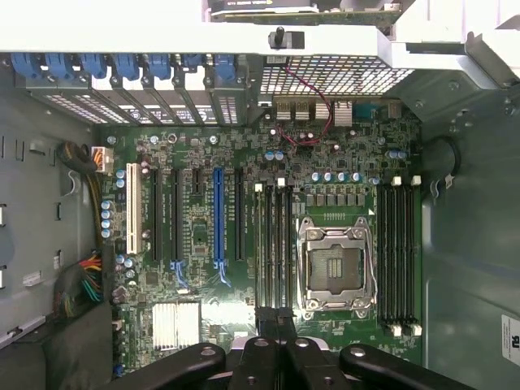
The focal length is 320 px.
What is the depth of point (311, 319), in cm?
32.5
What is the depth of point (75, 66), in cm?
20.6
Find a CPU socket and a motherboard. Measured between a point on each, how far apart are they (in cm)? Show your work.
CPU socket: pixel (336, 280), depth ≈ 32.4 cm
Motherboard: pixel (231, 221), depth ≈ 32.3 cm
Offset in the image plane ≈ 12.2 cm
Depth offset = 32.4 - 32.3 = 0.1 cm
Straight-line distance = √(offset in the image plane² + depth offset²) = √(12.2² + 0.1²) = 12.2 cm
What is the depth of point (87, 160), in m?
0.274
